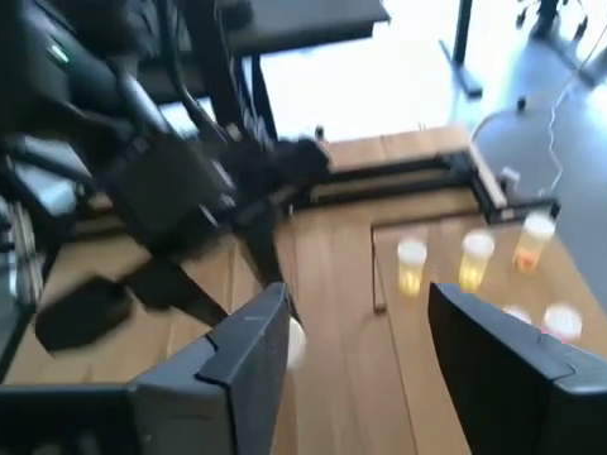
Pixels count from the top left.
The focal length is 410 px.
### The white cap located at (412,252) is on the left or the right of the end effector? Use a full sentence.
Relative to the gripper, the white cap located at (412,252) is on the right.

### Distance of the white cap located at (412,252) from the lens? Use a full sentence.
By my estimate, the white cap located at (412,252) is 37.2 centimetres from the camera.

